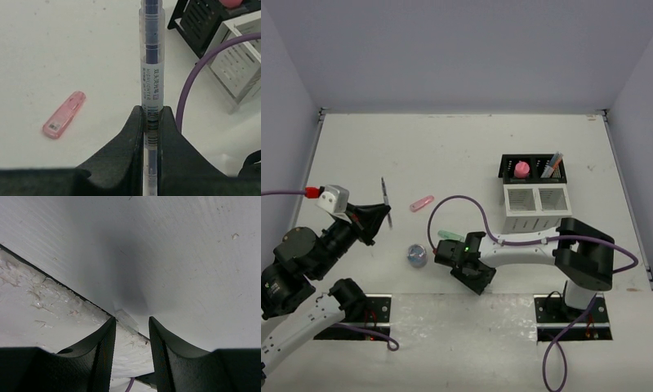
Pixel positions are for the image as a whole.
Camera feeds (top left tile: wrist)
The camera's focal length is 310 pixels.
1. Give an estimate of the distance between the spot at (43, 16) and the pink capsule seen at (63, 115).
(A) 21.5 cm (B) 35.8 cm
(A) 21.5 cm
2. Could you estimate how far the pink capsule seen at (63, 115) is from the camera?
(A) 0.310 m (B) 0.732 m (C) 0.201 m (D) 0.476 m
(D) 0.476 m
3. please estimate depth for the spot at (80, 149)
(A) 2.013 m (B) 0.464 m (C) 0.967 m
(B) 0.464 m
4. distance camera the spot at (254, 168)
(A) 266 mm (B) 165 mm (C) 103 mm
(A) 266 mm
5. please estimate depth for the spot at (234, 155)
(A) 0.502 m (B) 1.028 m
(A) 0.502 m
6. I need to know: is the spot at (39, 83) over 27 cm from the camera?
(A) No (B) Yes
(B) Yes
